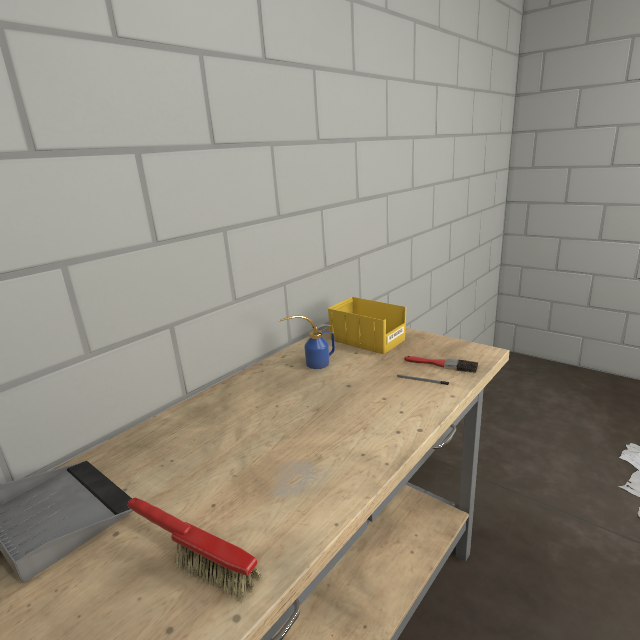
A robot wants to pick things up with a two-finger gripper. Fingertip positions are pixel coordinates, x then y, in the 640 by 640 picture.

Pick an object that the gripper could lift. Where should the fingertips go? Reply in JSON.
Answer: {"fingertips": [[174, 559], [205, 526]]}

